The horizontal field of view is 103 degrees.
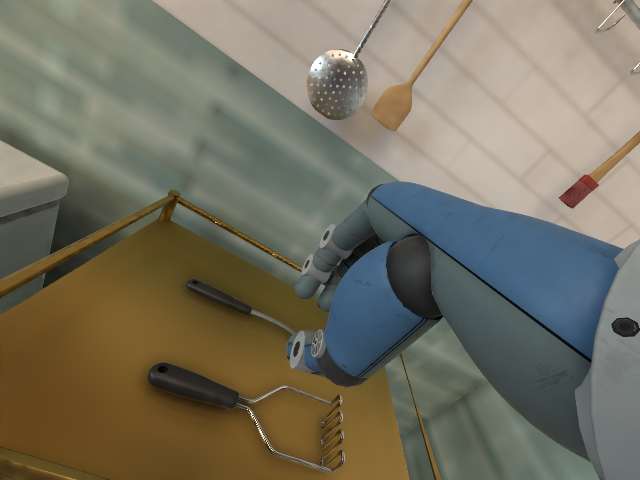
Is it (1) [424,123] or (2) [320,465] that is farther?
(1) [424,123]

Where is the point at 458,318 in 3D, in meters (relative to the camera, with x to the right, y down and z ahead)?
(0.047, 0.027, 0.086)

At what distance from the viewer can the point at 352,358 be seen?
0.14 m

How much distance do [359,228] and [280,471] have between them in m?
0.33

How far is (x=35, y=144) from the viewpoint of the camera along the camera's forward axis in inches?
21.92

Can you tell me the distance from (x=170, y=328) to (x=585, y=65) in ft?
2.76

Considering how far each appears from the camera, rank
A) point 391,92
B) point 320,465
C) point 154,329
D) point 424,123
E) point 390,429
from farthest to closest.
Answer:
point 424,123
point 390,429
point 391,92
point 154,329
point 320,465

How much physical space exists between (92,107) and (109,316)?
0.45 metres

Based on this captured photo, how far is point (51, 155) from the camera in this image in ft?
1.86

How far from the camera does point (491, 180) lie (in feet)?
1.84

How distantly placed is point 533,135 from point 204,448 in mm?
760

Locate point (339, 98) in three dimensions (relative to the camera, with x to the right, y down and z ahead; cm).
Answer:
(3.4, -24.4, 44.0)

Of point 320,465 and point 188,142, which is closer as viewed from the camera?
point 320,465

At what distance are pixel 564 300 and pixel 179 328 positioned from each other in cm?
43.8

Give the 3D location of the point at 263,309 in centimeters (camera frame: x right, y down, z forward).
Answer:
(-11.4, 14.0, 51.4)

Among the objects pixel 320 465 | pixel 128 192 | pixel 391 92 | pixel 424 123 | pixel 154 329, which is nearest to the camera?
pixel 320 465

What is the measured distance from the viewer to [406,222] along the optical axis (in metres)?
0.13

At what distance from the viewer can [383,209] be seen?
0.522 ft

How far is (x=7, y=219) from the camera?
0.44 metres

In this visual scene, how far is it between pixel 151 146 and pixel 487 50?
0.69m

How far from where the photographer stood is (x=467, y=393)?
88.1 centimetres

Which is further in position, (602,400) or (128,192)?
(128,192)

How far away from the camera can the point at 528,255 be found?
2.91 inches
